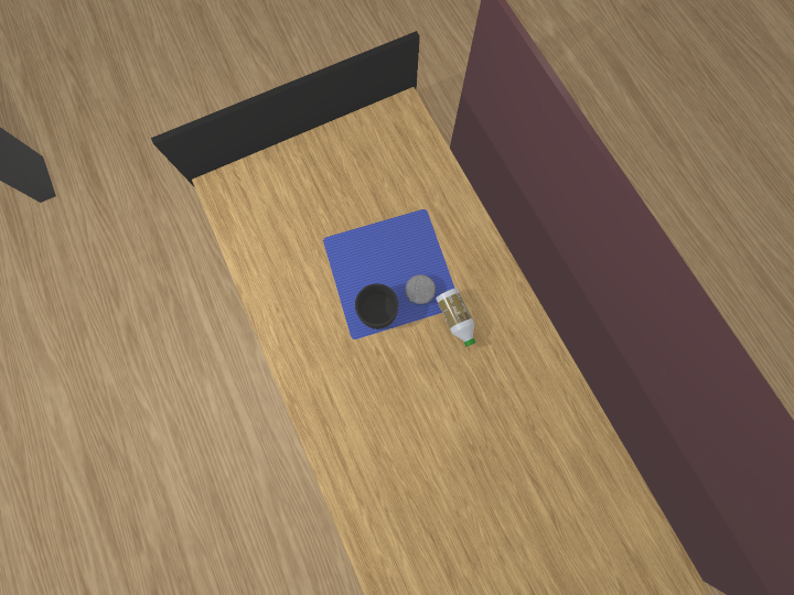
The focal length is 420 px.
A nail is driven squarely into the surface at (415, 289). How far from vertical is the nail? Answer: ~0 degrees
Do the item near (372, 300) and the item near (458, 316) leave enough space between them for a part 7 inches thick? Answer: No
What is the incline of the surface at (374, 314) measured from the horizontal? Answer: ~0 degrees
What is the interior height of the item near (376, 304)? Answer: ~3 inches
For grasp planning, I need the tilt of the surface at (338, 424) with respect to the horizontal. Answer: ~0 degrees
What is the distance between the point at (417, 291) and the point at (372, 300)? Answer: ~5 inches
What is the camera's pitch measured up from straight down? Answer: ~14 degrees
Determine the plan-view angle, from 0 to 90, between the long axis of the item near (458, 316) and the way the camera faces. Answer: ~24 degrees
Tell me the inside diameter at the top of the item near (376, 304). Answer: ~4 inches
